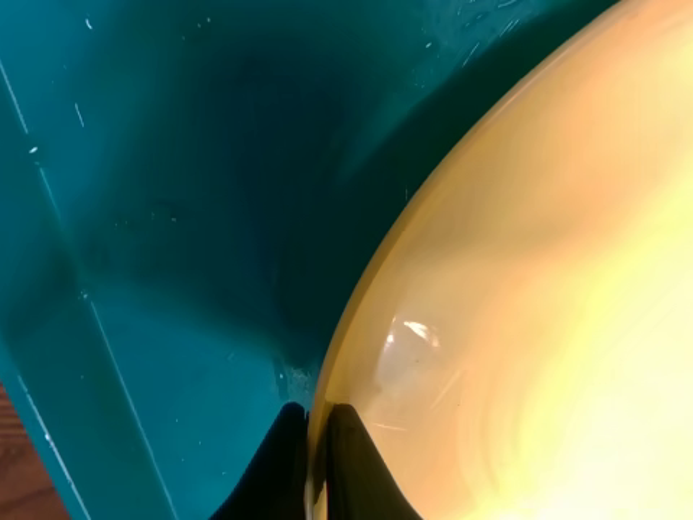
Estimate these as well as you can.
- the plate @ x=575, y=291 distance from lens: 9.9 centimeters
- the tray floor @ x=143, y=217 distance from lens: 9.3 centimeters
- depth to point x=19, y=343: 8.9 centimeters
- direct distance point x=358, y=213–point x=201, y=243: 3.3 centimeters
